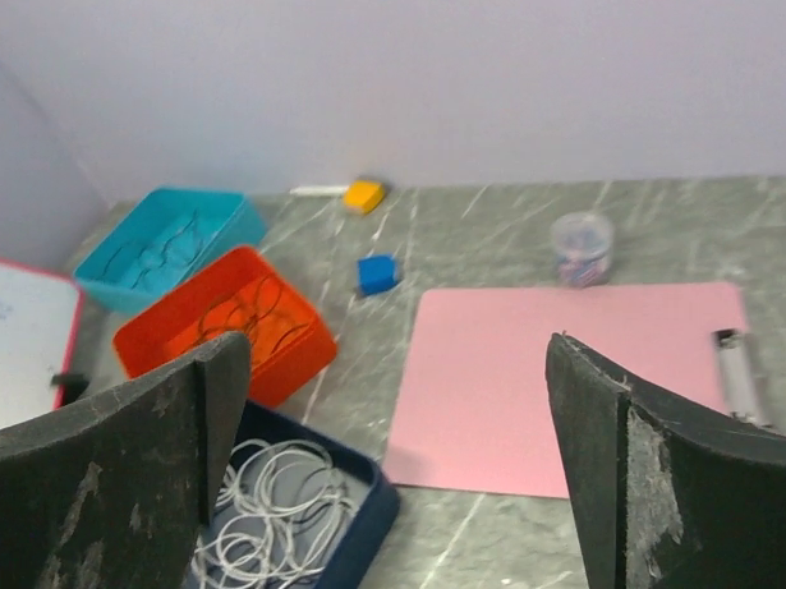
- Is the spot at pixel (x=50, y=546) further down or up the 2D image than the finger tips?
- down
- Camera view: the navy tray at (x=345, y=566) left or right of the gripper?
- left
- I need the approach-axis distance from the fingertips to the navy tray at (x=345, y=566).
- 17 mm
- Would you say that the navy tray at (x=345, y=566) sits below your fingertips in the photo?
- yes
